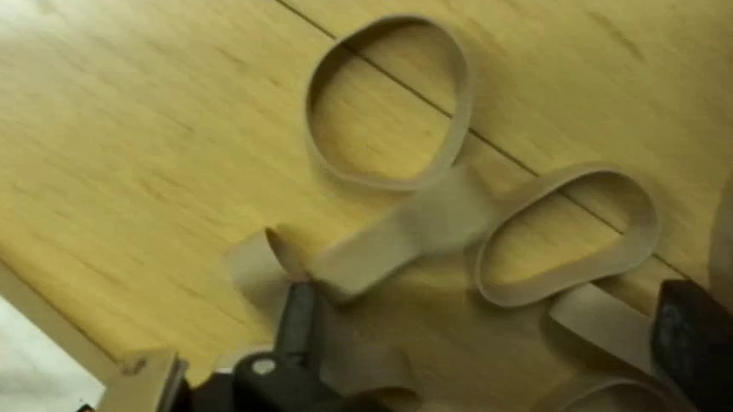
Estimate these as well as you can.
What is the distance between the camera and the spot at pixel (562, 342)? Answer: 174 mm
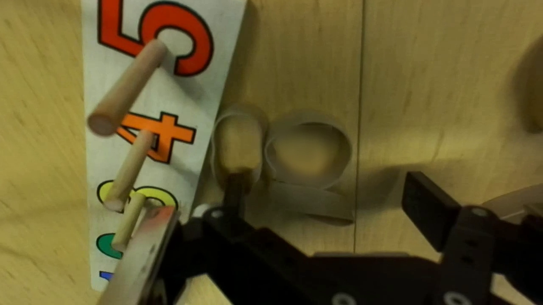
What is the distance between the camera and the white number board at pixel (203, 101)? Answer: 128 mm
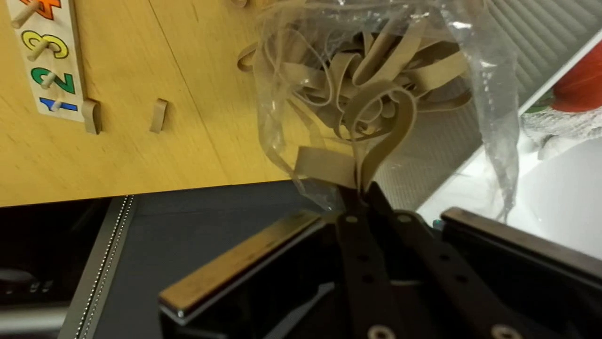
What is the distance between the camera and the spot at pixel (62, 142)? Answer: 469 mm
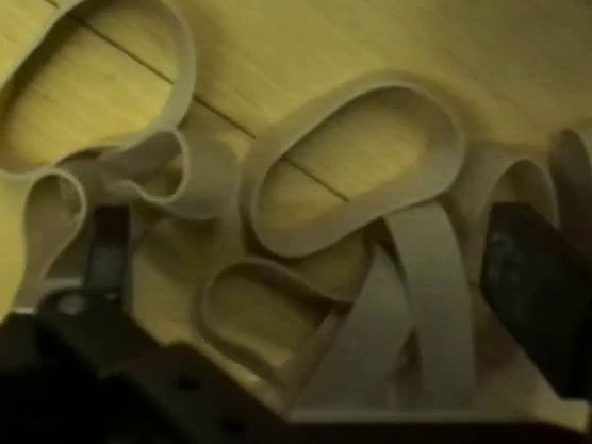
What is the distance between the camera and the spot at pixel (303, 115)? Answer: 172 mm
